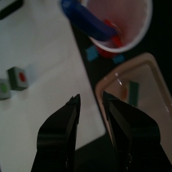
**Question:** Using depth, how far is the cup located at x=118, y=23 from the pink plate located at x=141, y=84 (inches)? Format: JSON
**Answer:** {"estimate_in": 4.6}

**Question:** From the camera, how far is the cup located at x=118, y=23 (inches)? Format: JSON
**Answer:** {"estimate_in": 9.1}

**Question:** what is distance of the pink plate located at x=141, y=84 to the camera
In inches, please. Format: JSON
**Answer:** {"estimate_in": 9.5}

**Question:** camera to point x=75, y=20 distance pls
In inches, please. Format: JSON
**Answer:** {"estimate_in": 4.8}

